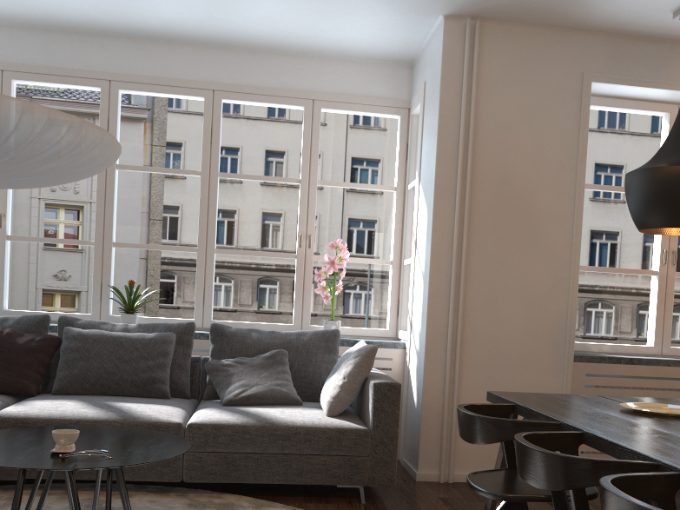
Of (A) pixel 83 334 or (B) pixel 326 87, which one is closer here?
(A) pixel 83 334

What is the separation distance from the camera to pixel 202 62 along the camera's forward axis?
5514 millimetres

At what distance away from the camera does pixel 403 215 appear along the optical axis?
560 centimetres

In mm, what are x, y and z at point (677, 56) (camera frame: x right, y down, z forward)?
(2107, -1229, 4851)

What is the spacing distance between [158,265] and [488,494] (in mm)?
58494

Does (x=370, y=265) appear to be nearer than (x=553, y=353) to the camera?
No

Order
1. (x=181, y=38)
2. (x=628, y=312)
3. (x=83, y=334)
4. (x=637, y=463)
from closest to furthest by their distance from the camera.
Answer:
(x=637, y=463)
(x=83, y=334)
(x=181, y=38)
(x=628, y=312)

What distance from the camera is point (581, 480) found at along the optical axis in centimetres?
198

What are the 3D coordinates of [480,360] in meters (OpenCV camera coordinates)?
(0.86, 0.64, 4.62)

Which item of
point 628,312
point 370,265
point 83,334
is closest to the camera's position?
point 83,334

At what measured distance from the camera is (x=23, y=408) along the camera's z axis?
3927 mm

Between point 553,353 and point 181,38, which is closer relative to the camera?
point 553,353

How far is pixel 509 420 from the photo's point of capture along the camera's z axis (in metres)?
2.65

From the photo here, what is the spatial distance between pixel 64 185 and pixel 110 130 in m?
58.3

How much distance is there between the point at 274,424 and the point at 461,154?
1951 millimetres

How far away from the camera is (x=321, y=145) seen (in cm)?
5995

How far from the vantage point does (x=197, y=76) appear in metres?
5.50

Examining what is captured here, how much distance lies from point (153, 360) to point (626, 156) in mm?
50713

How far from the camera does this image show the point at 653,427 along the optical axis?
255cm

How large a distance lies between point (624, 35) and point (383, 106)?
66.0 inches

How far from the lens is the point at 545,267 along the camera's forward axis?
4691 mm

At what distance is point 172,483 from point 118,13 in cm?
294

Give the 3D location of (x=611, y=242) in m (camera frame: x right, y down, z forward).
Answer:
(17.88, -0.81, 50.12)
